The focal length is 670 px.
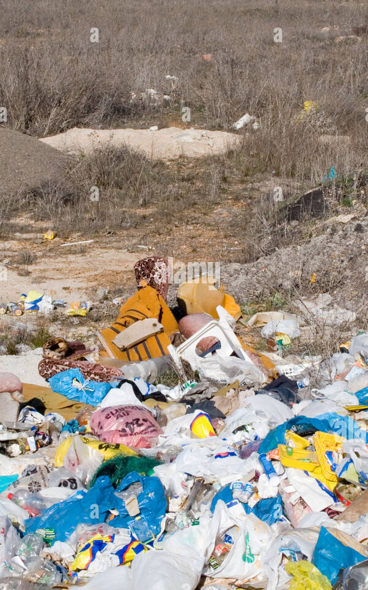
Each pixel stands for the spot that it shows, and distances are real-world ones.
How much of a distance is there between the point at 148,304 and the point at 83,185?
424cm

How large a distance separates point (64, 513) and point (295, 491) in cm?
110

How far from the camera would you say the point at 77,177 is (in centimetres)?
934

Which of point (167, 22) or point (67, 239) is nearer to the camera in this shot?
point (67, 239)

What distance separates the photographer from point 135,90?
1335cm

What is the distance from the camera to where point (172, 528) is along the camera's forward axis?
312 cm

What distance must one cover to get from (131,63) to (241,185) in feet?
20.5

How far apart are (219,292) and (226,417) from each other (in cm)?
188

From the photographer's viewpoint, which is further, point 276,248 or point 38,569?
point 276,248

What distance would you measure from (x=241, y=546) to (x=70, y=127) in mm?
10133

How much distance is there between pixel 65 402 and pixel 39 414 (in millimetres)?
226

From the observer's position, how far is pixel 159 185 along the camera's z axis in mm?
9456

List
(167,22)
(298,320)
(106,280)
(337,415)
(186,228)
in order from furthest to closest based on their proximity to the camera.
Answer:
1. (167,22)
2. (186,228)
3. (106,280)
4. (298,320)
5. (337,415)

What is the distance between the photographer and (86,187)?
30.2ft

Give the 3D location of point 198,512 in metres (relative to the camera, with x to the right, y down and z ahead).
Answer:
(0.07, 1.04, 3.21)

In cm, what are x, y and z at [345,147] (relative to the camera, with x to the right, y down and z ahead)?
(225, -205, 938)

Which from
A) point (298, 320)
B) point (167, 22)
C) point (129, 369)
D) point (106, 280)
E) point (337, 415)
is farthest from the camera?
point (167, 22)

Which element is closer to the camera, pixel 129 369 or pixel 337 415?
pixel 337 415

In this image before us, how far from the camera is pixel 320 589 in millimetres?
2558

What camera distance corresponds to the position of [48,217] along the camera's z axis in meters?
8.52

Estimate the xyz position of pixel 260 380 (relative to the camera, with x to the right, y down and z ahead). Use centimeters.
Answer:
(53, 59, 464)

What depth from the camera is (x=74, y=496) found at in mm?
3347

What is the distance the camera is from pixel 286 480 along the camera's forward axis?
10.8ft
